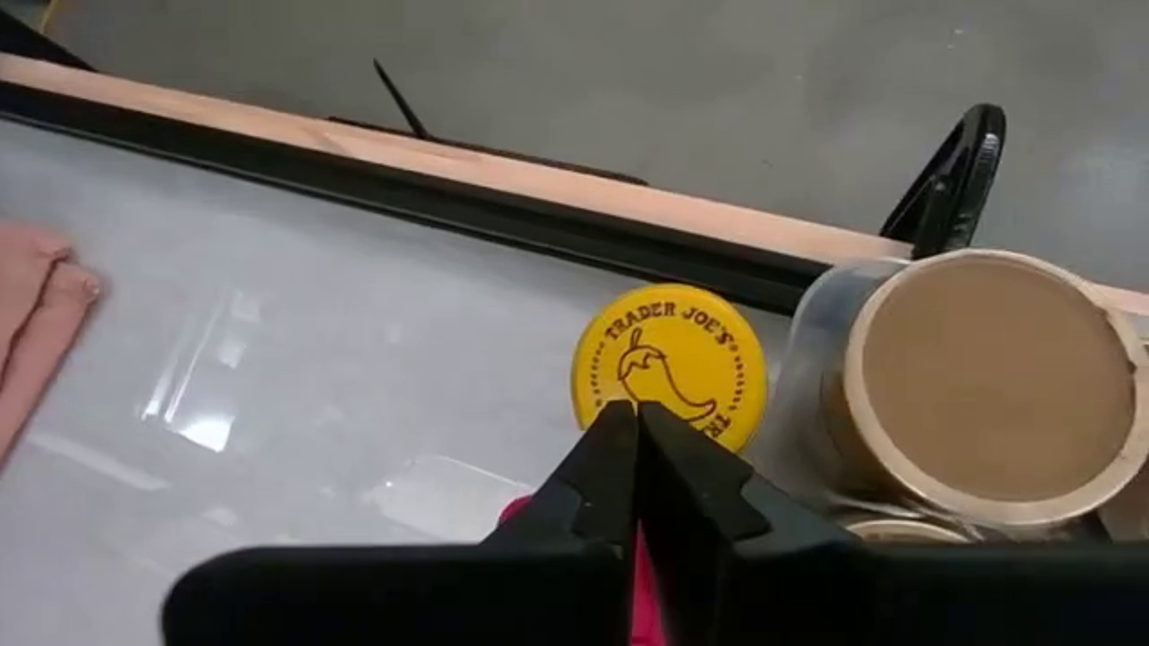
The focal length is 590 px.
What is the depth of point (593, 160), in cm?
124.2
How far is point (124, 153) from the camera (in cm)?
35.4
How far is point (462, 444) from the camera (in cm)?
26.6
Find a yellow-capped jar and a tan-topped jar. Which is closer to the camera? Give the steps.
Yellow-capped jar: at (668, 365), depth ≈ 14.4 cm
Tan-topped jar: at (979, 395), depth ≈ 12.3 cm
Compare the depths: 12.3 < 14.4
Closer: tan-topped jar
